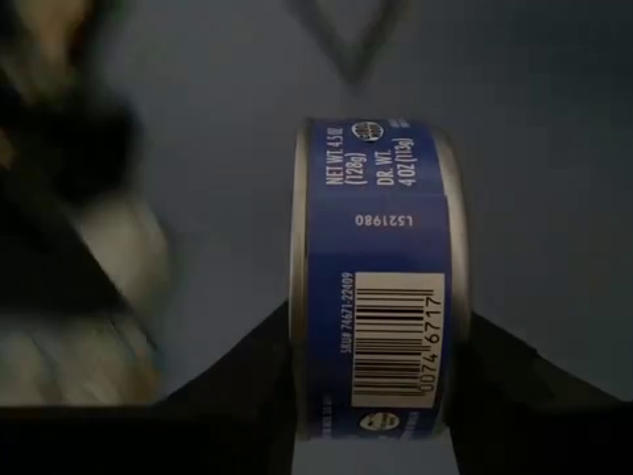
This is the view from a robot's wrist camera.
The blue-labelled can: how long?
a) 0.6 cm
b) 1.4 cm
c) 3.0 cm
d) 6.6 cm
d
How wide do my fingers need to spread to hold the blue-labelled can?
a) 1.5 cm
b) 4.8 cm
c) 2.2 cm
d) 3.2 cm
d
